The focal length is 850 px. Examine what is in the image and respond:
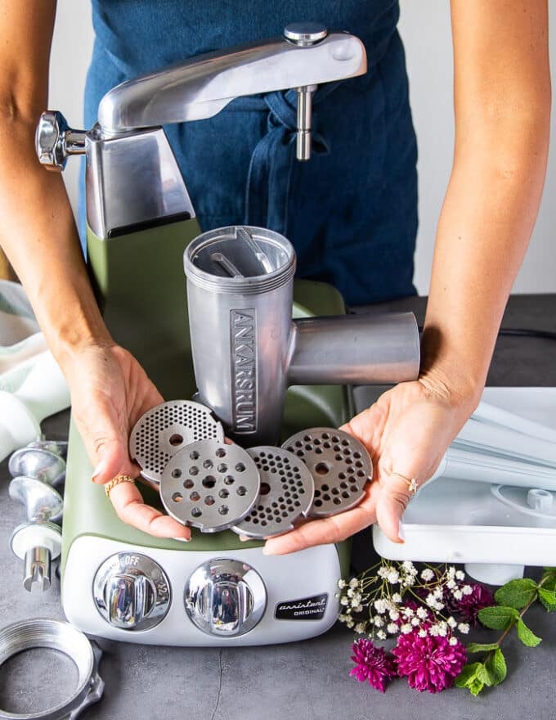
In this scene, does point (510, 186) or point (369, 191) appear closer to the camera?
point (510, 186)

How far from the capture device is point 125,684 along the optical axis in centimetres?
66

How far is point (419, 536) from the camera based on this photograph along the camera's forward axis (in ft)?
2.22

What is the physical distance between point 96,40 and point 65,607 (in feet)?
2.15

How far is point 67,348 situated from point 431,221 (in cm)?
138

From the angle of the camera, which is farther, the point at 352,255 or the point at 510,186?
the point at 352,255

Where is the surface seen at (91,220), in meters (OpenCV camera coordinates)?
(-0.17, -0.13, 0.76)

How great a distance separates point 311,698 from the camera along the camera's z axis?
2.14 feet

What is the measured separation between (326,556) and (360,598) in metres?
0.04

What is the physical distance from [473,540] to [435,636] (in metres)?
0.08

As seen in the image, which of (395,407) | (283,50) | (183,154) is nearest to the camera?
(283,50)

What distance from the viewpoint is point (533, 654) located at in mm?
690

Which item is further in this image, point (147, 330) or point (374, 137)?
point (374, 137)

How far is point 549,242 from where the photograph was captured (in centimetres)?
201

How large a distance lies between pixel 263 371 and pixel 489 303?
0.25 m

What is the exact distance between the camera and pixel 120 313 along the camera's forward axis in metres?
0.80

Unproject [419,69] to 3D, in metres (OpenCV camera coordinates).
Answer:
(0.29, -0.60, 1.75)

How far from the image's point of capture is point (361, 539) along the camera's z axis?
0.79 m

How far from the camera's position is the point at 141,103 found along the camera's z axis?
2.11 ft

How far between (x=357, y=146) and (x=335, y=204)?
0.24 feet

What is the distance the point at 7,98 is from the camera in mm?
825

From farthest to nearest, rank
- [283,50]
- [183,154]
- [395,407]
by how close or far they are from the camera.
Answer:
[183,154] > [395,407] > [283,50]

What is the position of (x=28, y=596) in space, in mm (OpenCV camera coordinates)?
(-217, 206, 736)
